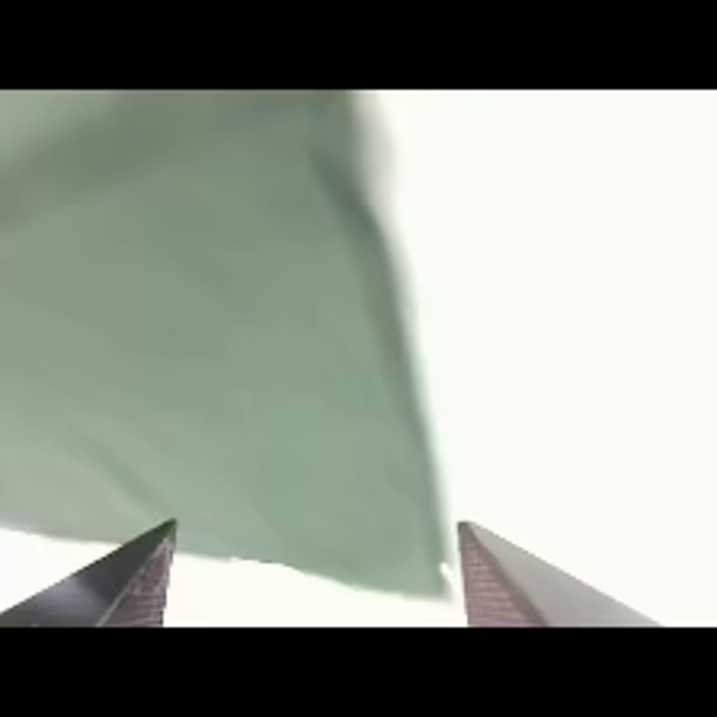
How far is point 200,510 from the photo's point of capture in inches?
13.63

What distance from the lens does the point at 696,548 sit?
216 millimetres

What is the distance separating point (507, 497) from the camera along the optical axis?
24.6 centimetres

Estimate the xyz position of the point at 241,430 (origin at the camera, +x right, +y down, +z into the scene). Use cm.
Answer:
(-2.9, 1.3, 30.6)

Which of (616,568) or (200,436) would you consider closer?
(616,568)

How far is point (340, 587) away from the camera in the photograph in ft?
1.035

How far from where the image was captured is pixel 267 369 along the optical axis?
283mm

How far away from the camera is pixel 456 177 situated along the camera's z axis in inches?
8.35

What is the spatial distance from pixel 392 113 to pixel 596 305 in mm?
81

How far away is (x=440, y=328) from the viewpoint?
0.770 feet

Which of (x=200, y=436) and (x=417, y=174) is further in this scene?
(x=200, y=436)

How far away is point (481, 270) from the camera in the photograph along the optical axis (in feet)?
0.718

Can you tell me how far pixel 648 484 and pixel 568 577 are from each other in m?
0.077

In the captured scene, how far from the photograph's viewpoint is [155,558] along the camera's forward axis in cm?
17.2

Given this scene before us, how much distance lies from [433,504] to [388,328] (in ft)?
0.222

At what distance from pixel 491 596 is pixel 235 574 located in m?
0.205

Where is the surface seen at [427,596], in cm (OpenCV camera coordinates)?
(4.6, 7.8, 28.8)

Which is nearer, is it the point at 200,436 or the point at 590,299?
the point at 590,299

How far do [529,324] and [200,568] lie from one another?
0.735ft

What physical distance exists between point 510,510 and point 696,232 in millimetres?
106

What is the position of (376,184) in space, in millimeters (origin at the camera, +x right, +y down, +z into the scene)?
(20, -66, 227)
